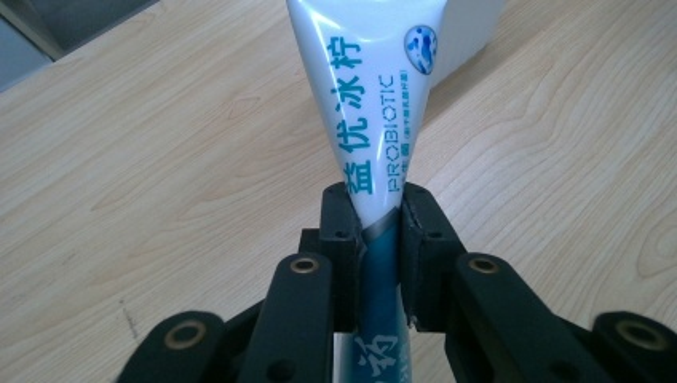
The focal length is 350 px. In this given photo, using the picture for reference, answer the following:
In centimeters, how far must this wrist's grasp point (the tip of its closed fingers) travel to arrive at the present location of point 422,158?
15.5

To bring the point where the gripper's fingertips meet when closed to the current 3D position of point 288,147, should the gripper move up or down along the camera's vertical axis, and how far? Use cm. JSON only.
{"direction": "up", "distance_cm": 3.6}

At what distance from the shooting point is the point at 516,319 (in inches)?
2.24

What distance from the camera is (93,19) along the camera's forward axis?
1.32 meters

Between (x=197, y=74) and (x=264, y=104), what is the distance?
0.08m

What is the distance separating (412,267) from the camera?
0.08 m

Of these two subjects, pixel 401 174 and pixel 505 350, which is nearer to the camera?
pixel 505 350

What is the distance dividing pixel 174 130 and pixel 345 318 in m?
0.26

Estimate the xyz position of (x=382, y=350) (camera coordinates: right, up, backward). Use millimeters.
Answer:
(11, -41, -90)

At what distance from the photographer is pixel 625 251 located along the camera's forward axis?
0.700ft

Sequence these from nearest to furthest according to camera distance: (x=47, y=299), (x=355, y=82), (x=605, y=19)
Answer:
(x=355, y=82)
(x=47, y=299)
(x=605, y=19)

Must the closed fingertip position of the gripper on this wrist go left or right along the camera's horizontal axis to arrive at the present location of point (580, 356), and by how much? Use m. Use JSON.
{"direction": "right", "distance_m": 0.025}

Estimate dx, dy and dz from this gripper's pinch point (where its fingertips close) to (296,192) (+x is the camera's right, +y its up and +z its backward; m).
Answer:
(-0.041, 0.001, -0.142)

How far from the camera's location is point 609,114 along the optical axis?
253mm

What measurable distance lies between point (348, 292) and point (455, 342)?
0.083 feet

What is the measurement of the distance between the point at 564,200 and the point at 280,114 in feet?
0.71

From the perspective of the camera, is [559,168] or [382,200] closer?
[382,200]

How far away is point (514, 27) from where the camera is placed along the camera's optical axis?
0.30 m

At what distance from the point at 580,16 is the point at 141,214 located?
0.40 metres

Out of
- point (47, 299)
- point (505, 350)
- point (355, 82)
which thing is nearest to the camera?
point (505, 350)

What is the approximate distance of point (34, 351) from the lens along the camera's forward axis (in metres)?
0.22

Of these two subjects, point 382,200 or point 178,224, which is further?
point 178,224

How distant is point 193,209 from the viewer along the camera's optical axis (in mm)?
256

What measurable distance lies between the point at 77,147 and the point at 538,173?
36.7cm

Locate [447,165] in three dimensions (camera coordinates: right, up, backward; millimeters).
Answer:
(79, 19, -250)

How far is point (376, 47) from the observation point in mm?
85

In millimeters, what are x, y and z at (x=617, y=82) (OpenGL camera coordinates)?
(214, 84, -264)
